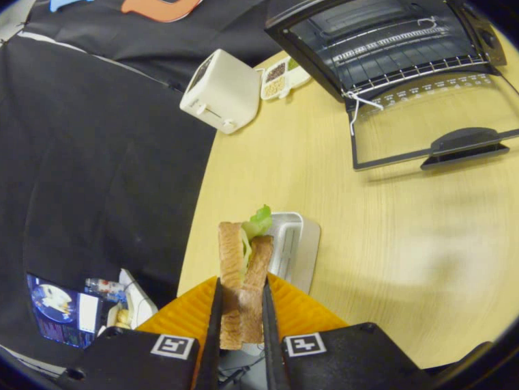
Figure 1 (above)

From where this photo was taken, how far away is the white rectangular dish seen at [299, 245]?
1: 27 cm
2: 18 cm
1: 27 cm
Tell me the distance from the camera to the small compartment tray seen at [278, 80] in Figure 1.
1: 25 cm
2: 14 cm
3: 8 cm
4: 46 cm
4: 46 cm
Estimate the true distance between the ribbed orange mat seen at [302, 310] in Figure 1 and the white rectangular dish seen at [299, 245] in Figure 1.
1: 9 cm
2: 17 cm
2: 17 cm
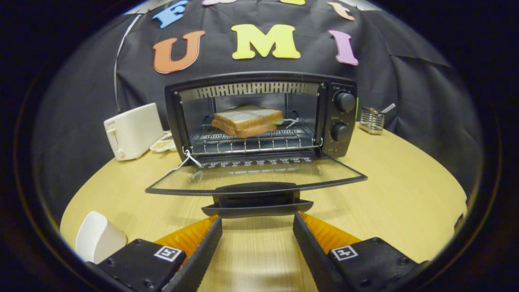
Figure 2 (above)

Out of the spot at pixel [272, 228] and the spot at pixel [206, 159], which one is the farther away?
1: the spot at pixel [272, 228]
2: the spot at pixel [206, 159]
2: the spot at pixel [206, 159]
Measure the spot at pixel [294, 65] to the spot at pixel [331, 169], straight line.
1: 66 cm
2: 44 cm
1: 66 cm
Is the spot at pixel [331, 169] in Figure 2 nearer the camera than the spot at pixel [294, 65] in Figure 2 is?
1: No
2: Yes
2: Yes
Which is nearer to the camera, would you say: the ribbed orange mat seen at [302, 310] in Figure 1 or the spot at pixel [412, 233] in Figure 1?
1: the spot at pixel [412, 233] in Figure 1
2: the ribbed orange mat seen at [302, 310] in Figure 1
2: the ribbed orange mat seen at [302, 310] in Figure 1
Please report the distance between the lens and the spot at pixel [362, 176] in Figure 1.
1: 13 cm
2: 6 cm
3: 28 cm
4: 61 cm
3: 28 cm
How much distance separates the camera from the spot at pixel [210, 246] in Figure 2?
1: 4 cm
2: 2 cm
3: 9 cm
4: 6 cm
3: 9 cm
